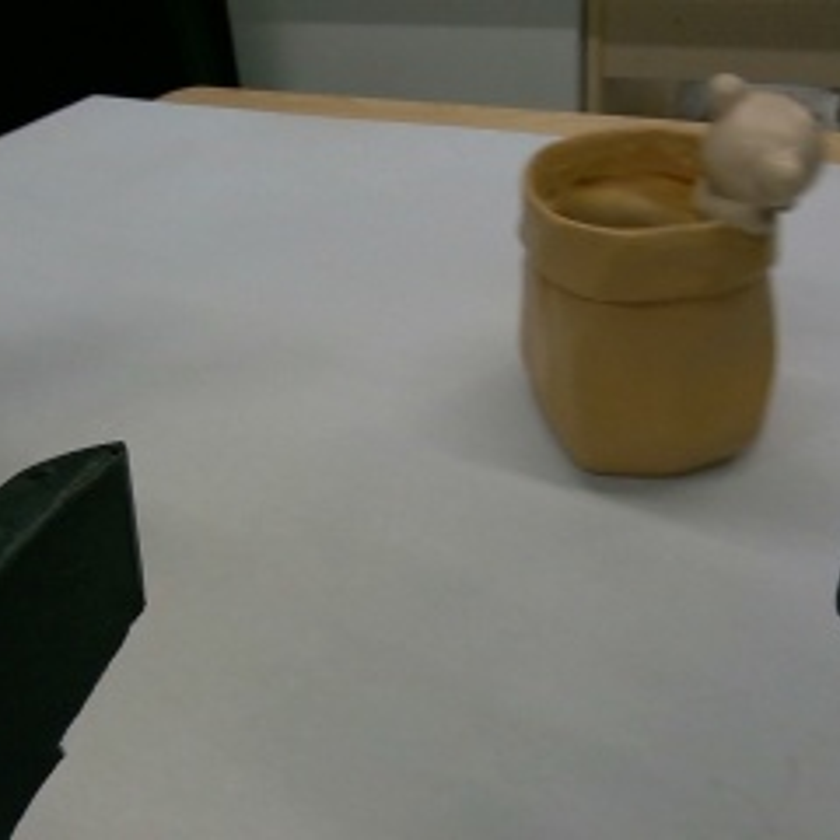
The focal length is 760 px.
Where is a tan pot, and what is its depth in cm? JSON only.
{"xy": [649, 316], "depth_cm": 19.1}
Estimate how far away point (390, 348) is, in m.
0.29
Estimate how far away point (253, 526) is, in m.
0.23
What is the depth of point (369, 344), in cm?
29.6
